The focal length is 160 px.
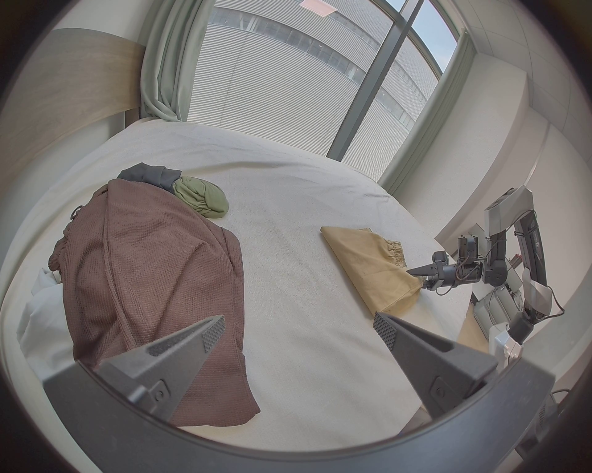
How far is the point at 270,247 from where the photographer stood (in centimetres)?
31.1

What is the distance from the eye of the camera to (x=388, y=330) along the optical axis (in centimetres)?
7.1

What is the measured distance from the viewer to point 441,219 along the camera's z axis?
147.3 centimetres

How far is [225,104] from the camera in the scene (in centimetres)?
87.5

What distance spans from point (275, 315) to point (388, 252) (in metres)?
0.350

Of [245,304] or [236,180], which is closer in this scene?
[245,304]

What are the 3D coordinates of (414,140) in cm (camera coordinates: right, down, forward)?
(131.1, -107.0, 134.2)

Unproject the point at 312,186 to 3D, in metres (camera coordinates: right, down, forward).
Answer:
(0.065, -0.201, 0.615)

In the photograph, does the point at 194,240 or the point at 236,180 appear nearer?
the point at 194,240

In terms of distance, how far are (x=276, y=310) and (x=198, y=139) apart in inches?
30.54

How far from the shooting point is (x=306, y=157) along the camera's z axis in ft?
3.295

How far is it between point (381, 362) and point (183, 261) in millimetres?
344

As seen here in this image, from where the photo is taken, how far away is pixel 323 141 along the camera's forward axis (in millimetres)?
1376

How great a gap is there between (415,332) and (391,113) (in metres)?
1.949

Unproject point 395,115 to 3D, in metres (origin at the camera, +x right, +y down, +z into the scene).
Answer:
(1.025, -1.248, 1.224)

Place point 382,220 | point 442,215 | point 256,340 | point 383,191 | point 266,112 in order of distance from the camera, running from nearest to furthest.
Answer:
point 256,340, point 382,220, point 266,112, point 383,191, point 442,215

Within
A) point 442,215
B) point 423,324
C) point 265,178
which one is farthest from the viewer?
point 442,215

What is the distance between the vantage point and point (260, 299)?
229mm

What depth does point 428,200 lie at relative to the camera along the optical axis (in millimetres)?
1575

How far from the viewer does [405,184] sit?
1.772 metres

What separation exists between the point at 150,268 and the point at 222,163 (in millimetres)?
435

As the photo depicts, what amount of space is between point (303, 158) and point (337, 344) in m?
0.998

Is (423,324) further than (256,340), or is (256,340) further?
(423,324)
